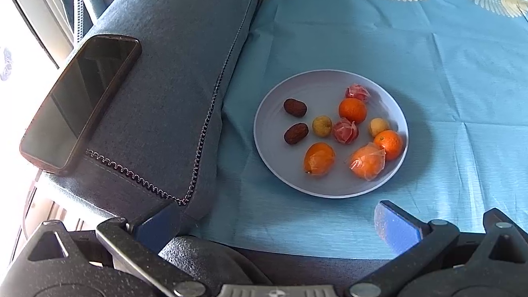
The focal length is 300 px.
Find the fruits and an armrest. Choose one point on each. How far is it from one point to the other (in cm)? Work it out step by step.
Fruits: at (344, 131), depth ≈ 37.0 cm
Armrest: at (176, 63), depth ≈ 32.4 cm
Gap in the image plane ≈ 21.5 cm
Depth gap = 37.0 - 32.4 = 4.6 cm
Total distance = sqrt(gap in the image plane^2 + depth gap^2) = sqrt(21.5^2 + 4.6^2) = 22.0 cm
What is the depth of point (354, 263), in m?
0.299
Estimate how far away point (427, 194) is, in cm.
33.8
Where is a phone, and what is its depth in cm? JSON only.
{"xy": [80, 99], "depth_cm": 24.2}
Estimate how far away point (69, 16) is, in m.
0.740
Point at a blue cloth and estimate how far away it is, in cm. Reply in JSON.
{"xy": [469, 103], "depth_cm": 41.2}
